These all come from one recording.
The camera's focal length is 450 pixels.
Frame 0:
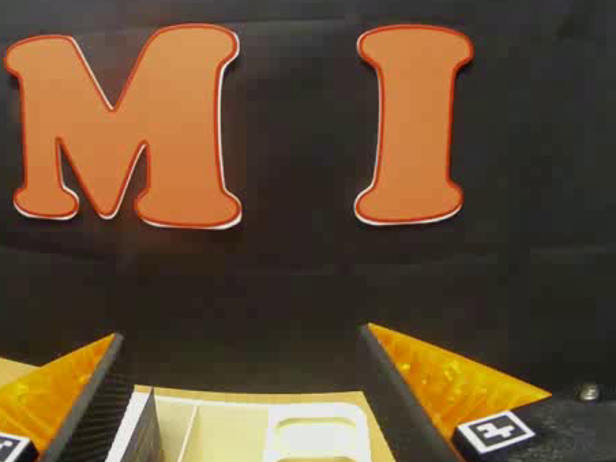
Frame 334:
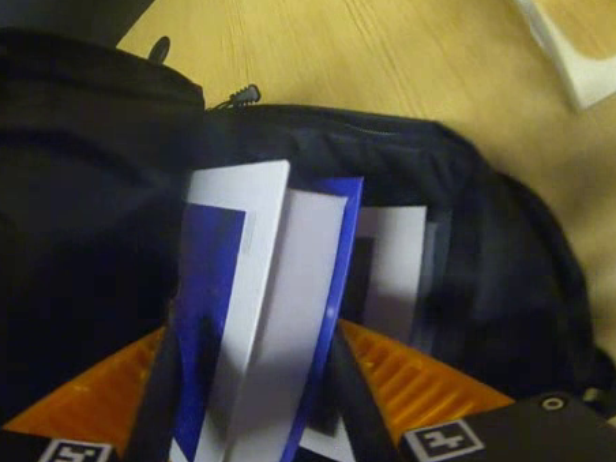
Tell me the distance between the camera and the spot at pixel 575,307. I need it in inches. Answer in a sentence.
It's 7.4 inches away.

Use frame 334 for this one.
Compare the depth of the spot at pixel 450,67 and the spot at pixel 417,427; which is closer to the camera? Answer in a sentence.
The spot at pixel 417,427 is closest.

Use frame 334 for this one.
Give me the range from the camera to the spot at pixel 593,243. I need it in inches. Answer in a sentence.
It's roughly 7.7 inches from the lens.

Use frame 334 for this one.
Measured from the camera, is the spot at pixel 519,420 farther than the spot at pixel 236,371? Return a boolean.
False

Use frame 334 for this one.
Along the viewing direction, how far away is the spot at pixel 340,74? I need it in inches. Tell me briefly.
Looks like 12.4 inches.

